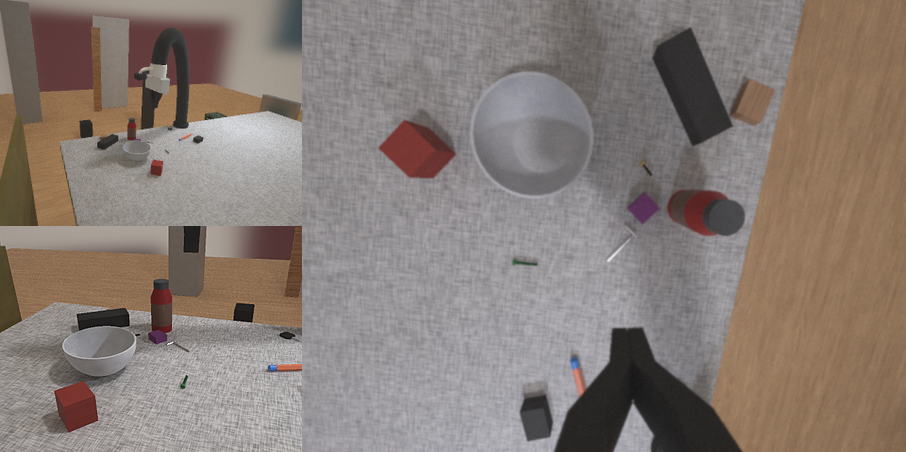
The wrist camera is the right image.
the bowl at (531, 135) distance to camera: 29.3 centimetres
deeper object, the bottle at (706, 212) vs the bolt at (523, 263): the bolt
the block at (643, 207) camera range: 30.0 centimetres
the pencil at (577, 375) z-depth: 33.6 centimetres
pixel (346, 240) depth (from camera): 31.0 centimetres
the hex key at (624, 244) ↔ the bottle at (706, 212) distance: 12.0 centimetres
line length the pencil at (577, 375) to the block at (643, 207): 22.8 centimetres
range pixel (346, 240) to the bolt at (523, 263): 20.9 centimetres
